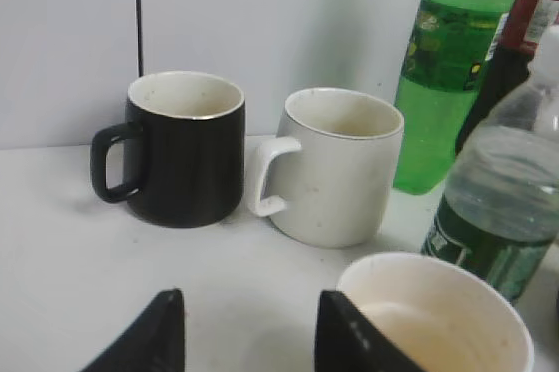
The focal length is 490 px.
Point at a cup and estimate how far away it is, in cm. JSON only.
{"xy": [182, 133], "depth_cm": 31.3}
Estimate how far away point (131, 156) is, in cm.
33.3
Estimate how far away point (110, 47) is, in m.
0.402
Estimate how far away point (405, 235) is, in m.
0.370
